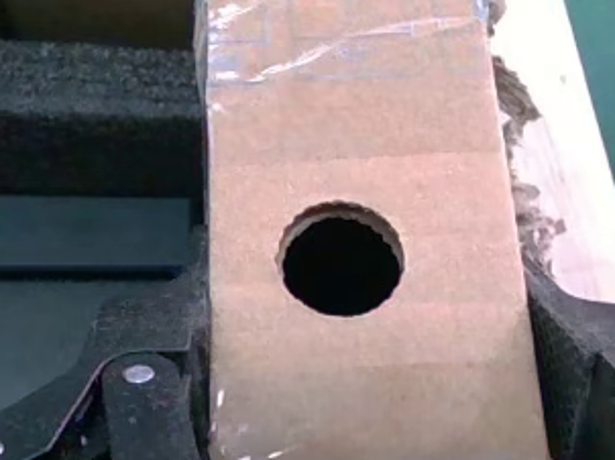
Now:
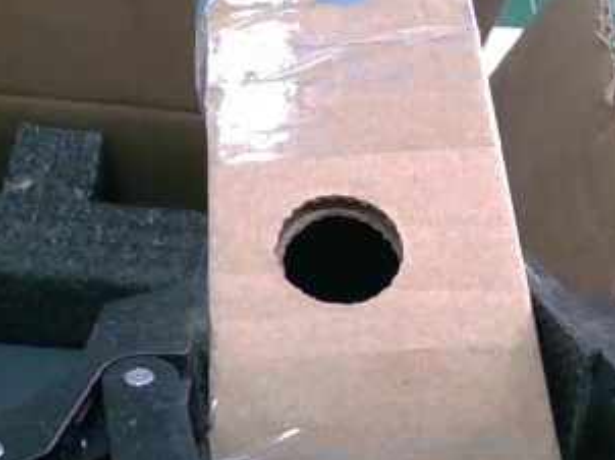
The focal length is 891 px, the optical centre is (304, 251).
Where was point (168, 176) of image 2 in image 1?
[57, 11]
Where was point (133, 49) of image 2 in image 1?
out of view
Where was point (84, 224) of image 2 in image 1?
out of view
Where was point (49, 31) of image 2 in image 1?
out of view
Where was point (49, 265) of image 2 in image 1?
out of view
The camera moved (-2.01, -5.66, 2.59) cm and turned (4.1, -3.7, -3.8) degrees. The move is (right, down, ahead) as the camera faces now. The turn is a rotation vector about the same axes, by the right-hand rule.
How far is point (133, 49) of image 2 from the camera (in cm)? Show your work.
In image 1: out of view, so can't triangulate
Depth ≈ 39.7 cm
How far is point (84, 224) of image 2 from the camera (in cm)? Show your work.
In image 1: out of view, so can't triangulate
Depth ≈ 40.5 cm
